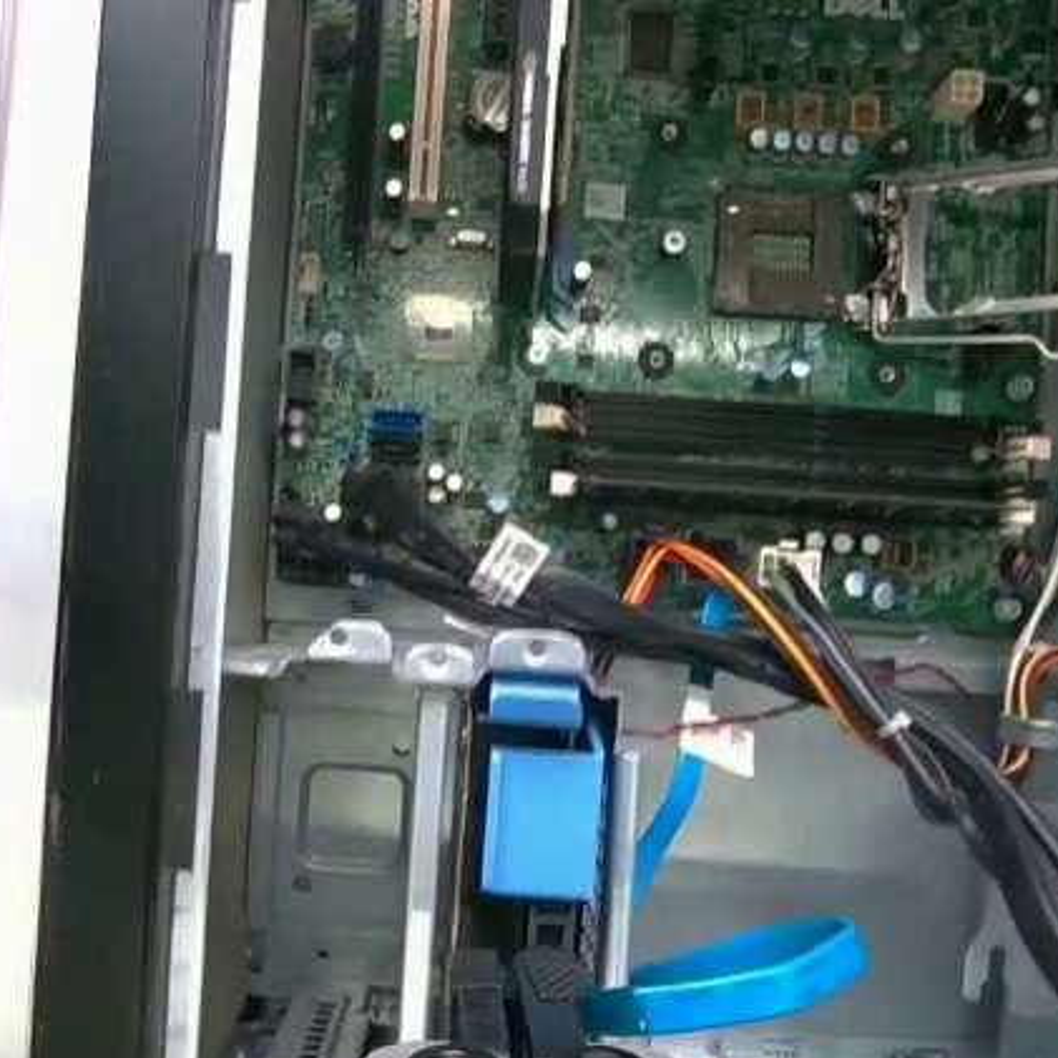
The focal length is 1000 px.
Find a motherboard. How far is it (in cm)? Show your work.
Position in the image: (621, 290)
Edges: (293, 271), (1045, 318)
Size in the image = √((1045 − 293)² + (318 − 271)²) = 753 px
Actual size ≈ 23.7 cm
Distance = focal length × actual size / size in the image = 1000 × 23.7 / 753 = 31.5 cm
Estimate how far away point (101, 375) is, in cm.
16.7
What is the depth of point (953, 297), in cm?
32.0
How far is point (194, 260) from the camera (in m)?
0.17
